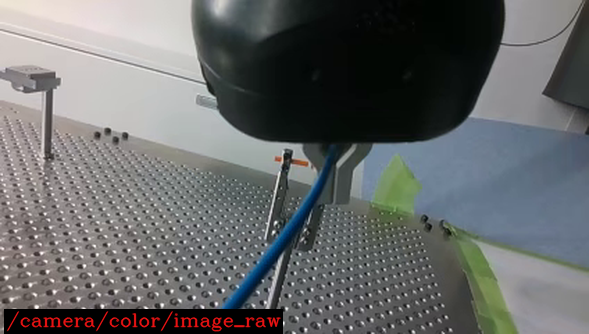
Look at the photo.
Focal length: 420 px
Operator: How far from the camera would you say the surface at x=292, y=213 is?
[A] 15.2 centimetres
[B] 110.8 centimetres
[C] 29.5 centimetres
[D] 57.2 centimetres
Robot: D
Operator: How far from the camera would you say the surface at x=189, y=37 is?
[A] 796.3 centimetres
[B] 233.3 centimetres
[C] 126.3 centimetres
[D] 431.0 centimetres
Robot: C
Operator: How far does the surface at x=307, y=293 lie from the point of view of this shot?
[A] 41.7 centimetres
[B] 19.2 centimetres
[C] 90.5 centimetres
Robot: A
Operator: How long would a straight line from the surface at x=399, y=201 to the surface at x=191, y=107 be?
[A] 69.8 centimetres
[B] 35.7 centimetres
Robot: A
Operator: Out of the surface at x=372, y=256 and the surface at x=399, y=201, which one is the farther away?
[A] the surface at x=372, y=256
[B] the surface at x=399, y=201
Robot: B
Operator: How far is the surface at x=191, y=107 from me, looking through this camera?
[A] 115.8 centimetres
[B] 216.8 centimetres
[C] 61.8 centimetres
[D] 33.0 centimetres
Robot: A
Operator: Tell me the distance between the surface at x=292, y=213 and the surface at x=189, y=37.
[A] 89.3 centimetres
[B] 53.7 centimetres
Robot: A
